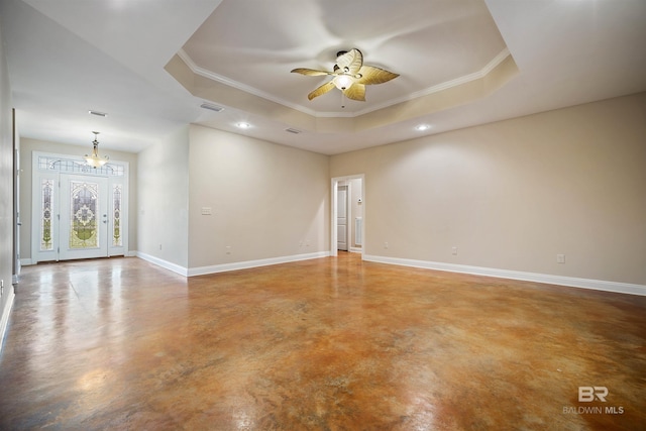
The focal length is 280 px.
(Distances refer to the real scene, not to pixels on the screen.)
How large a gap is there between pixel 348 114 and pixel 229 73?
2.54 metres

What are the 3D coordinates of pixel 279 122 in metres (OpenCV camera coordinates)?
(-0.83, -1.76, 5.24)

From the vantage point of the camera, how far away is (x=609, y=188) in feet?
13.7

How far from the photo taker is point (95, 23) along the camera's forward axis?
256 cm

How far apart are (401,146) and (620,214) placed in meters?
3.87

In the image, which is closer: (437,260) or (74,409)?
(74,409)

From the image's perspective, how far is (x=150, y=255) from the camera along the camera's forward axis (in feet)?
22.5

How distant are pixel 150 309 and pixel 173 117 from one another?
3368mm

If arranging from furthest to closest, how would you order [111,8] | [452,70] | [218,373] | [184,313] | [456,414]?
[452,70], [184,313], [111,8], [218,373], [456,414]

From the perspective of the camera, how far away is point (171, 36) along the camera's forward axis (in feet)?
9.11

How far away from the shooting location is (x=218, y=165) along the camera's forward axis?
5.64 meters

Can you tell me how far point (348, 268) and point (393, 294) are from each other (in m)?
2.04

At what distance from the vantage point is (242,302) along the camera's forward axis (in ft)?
12.0

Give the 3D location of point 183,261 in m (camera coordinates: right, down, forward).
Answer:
(-2.70, 0.90, 5.35)

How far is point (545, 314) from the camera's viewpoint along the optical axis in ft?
10.6

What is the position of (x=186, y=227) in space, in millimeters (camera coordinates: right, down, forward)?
(-2599, 230, 5262)

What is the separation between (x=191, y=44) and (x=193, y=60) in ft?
1.31

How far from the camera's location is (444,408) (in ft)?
5.41

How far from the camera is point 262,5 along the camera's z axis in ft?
9.14

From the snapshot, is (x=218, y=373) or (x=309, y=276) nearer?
(x=218, y=373)

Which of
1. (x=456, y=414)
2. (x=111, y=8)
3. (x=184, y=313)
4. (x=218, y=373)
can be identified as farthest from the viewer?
(x=184, y=313)

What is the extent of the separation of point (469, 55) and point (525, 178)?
2464 millimetres
